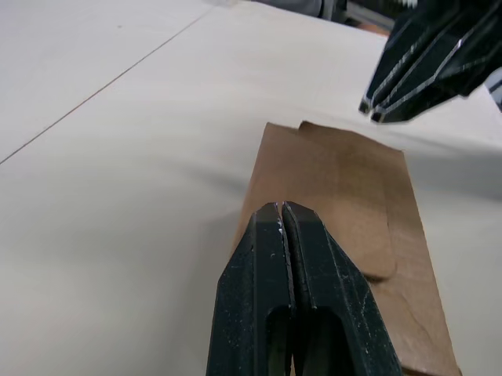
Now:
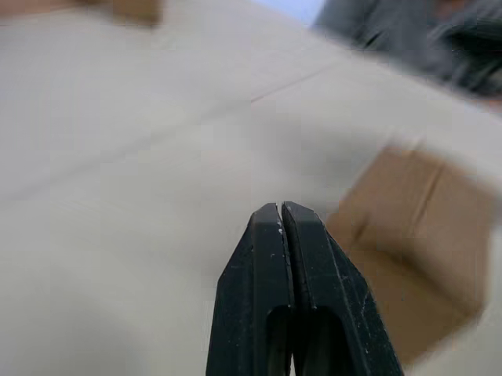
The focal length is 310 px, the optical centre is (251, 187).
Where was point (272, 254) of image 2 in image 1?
on the gripper
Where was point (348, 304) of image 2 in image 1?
on the gripper
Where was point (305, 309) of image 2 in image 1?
on the gripper
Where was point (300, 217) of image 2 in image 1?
on the gripper
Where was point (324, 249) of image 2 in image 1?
on the gripper
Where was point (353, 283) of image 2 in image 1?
on the gripper
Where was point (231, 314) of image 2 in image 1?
on the gripper
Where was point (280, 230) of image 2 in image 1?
on the gripper
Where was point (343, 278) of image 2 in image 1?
on the gripper
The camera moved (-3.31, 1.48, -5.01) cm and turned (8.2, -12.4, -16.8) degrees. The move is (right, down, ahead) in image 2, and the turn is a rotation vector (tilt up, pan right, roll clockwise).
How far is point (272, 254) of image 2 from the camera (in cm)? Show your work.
Match in image 1: it moves with the camera, so can't triangulate
Depth by eye ≈ 6.7 cm
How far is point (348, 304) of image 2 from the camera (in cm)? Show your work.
Match in image 1: it moves with the camera, so can't triangulate
Depth by eye ≈ 5.9 cm
